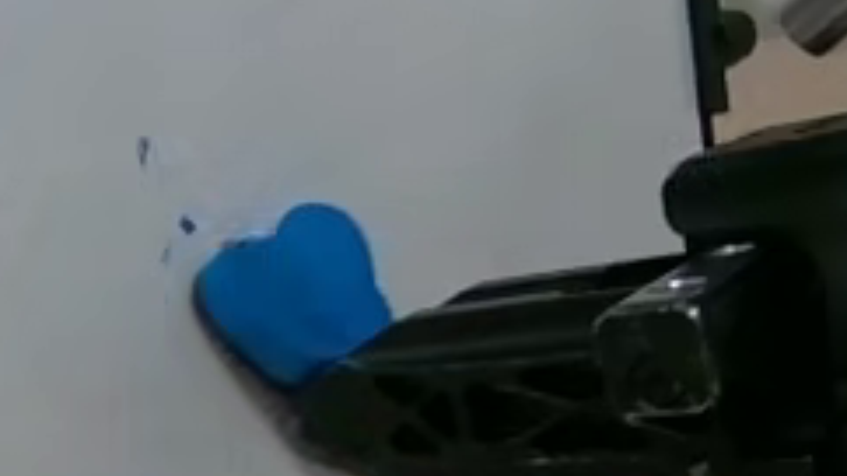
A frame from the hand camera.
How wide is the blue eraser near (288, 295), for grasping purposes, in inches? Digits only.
1.2
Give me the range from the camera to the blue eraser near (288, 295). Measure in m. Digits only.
0.228
